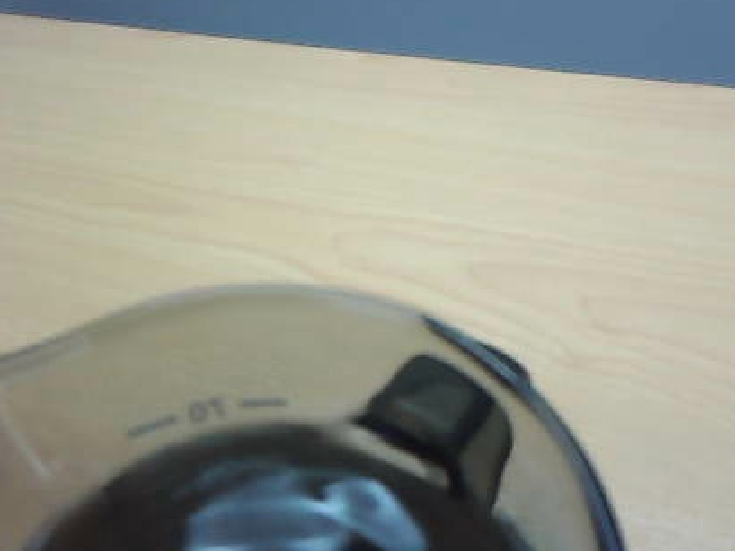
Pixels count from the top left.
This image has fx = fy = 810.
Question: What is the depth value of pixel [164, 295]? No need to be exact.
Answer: 14 in

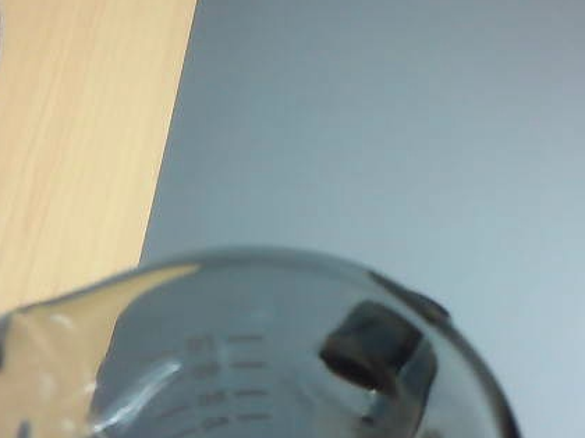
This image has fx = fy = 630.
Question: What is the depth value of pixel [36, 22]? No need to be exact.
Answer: 18 in

